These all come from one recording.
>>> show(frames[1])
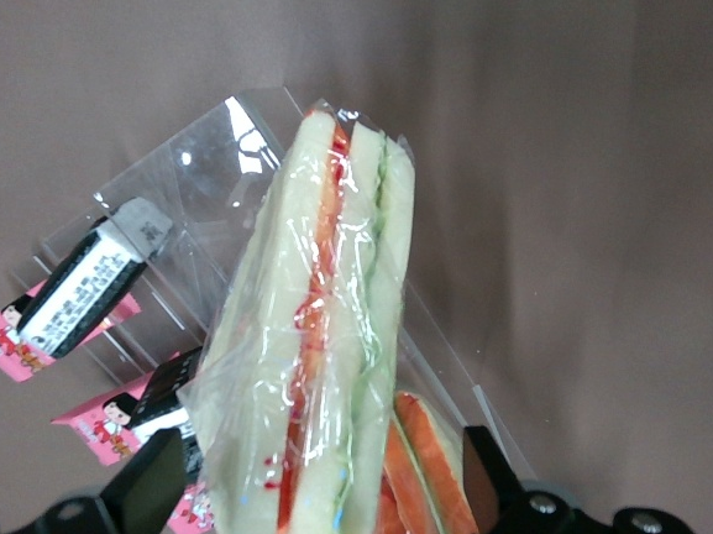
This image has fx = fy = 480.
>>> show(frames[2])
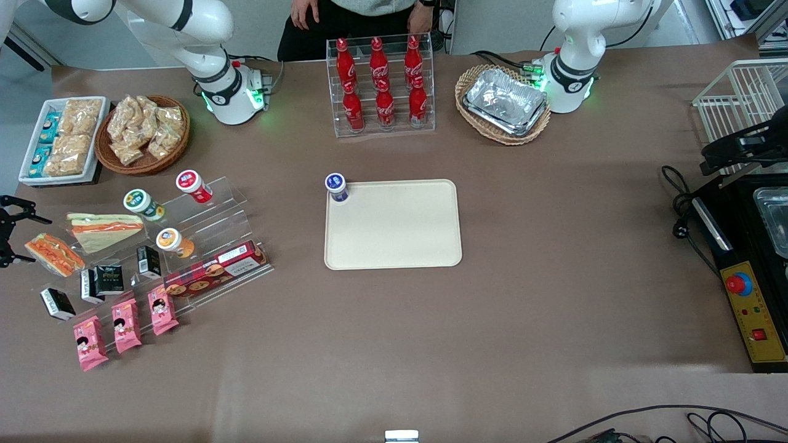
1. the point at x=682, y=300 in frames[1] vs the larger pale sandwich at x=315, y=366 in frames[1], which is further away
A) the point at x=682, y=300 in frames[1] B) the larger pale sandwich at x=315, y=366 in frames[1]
A
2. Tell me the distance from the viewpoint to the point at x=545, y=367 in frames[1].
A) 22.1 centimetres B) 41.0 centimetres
B
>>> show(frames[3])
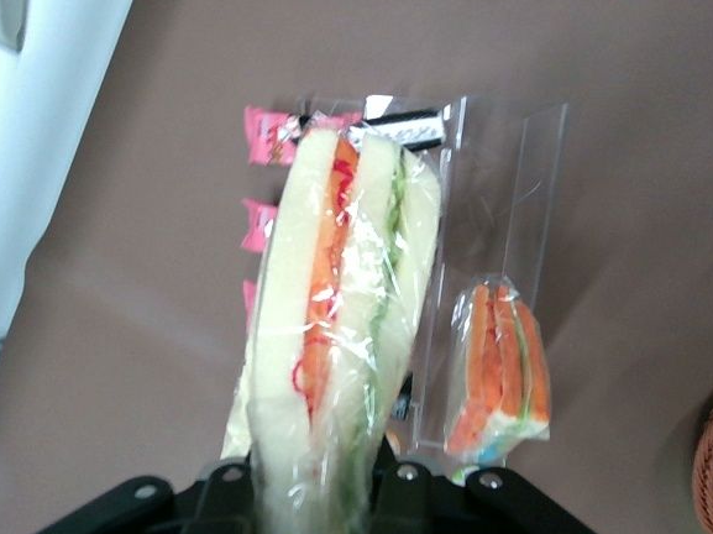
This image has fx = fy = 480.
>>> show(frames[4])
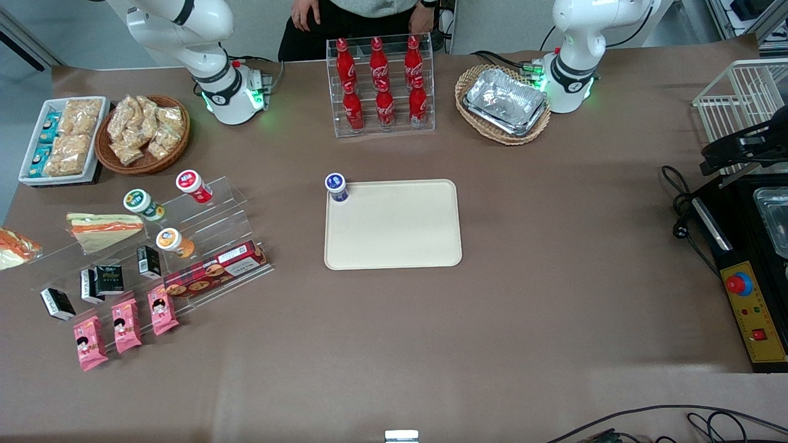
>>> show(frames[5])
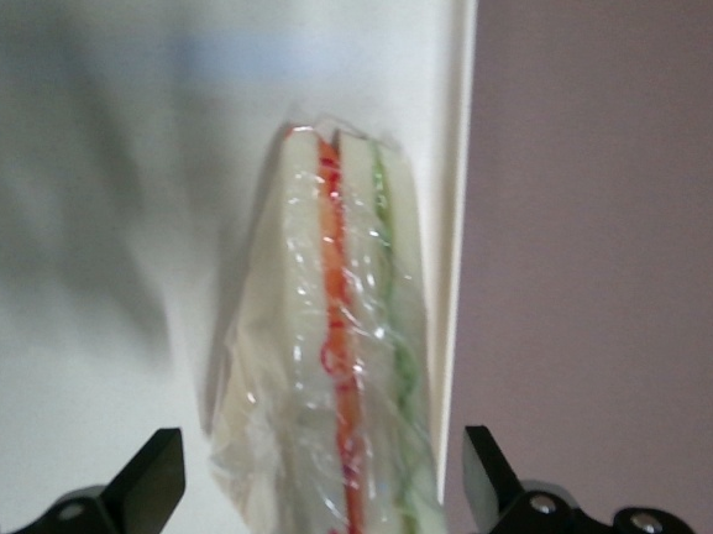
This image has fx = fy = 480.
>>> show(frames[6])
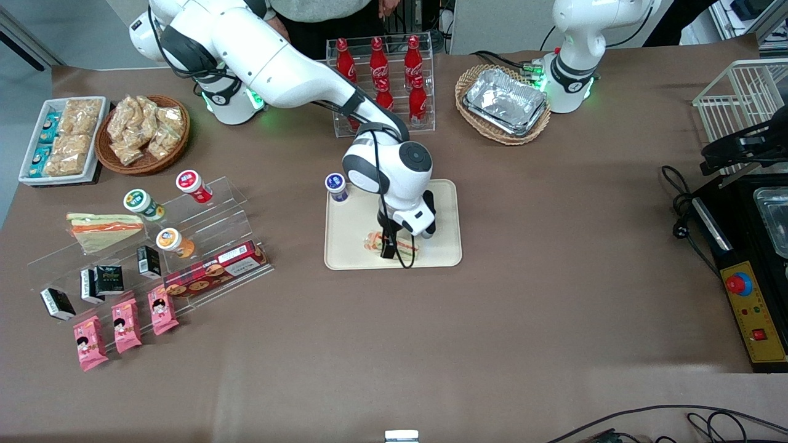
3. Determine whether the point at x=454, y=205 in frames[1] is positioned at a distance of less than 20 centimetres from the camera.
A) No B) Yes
A
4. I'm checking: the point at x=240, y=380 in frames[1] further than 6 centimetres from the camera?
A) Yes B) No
A
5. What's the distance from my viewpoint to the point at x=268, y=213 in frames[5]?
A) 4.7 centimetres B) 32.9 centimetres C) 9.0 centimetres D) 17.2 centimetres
D
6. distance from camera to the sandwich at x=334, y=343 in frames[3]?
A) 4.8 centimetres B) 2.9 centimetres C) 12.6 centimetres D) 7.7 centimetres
C
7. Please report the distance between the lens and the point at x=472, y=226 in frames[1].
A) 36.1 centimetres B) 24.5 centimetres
A
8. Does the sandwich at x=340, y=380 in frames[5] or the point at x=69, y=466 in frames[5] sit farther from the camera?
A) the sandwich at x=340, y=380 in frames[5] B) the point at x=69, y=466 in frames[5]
B
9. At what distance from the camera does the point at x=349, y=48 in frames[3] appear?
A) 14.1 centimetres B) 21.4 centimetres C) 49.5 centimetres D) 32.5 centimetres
C
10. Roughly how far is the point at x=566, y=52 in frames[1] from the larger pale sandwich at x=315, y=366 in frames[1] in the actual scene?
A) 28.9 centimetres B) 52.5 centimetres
A
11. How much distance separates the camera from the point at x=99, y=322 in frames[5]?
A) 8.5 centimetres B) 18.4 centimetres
B
